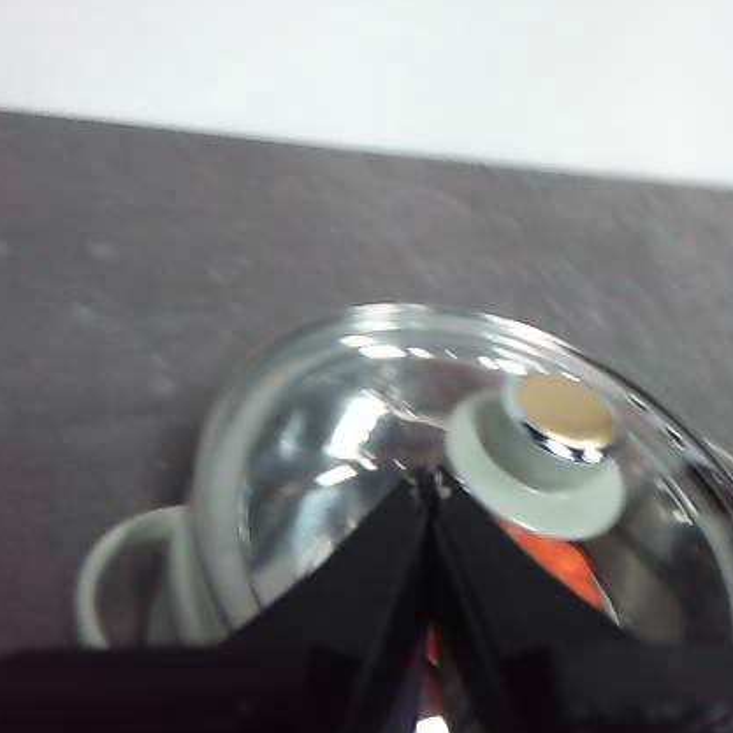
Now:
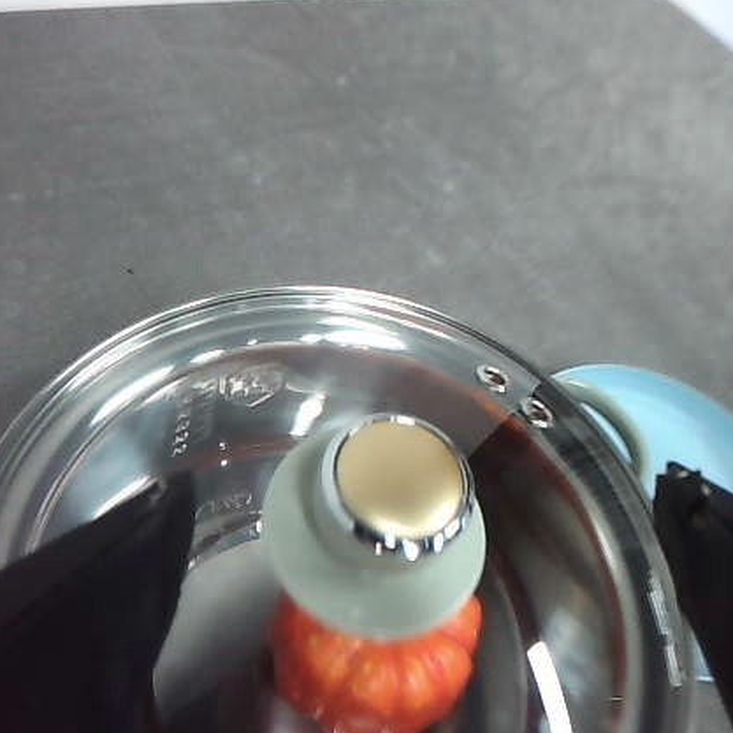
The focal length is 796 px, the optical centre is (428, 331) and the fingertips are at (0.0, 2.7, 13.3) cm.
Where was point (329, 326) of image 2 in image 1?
[501, 355]
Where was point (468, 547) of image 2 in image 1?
[607, 491]
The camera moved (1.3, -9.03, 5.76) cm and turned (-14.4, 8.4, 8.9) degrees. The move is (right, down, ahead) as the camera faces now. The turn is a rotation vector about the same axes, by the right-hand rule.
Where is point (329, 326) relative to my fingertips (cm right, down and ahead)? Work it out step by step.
Same point in image 1: (501, 355)
Lens distortion: small
With the camera's turn undone = (501, 355) rotated by (14.4, -8.4, -8.9) degrees = (371, 150)
Parallax in y = 150 − 326 = -176 px
Pixels from centre = 150 − 331 = -181 px
Depth = (focal length × move down − pixels from centre × move ahead) ÷ parallax = (796 × (-9.03) − (-181) × 5.76) ÷ (-176) = (-7187.88 − (-1042.56)) ÷ (-176) = -6145.32 ÷ (-176) = 34.9 cm
Right of the camera = (x − centre x) × depth ÷ focal length = (329 − 428) × 34.9 ÷ 796 = -4.3 cm
Down from the camera = (y − centre y) × depth ÷ focal length = (326 − 331) × 34.9 ÷ 796 = -0.2 cm
From the fingertips = (right, down, depth) − fingertips = (-4.3, -0.2, 34.9) − (0.0, 2.7, 13.3) = (-4.3, -2.9, 21.6) cm
Between the fingers? no
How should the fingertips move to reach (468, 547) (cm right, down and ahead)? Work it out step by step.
Same point in image 1: (607, 491)
Lens distortion: small
With the camera's turn undone = (607, 491) rotated by (14.4, -8.4, -8.9) degrees = (492, 268)
Parallax in y = 268 − 547 = -279 px
Pixels from centre = 268 − 331 = -63 px
Depth = (focal length × move down − pixels from centre × move ahead) ÷ parallax = (796 × (-9.03) − (-63) × 5.76) ÷ (-279) = (-7187.88 − (-362.88)) ÷ (-279) = -6825 ÷ (-279) = 24.5 cm
Right of the camera = (x − centre x) × depth ÷ focal length = (468 − 428) × 24.5 ÷ 796 = 1.2 cm
Down from the camera = (y − centre y) × depth ÷ focal length = (547 − 331) × 24.5 ÷ 796 = 6.6 cm
From the fingertips = (right, down, depth) − fingertips = (1.2, 6.6, 24.5) − (0.0, 2.7, 13.3) = (1.2, 3.9, 11.2) cm
Between the fingers? no
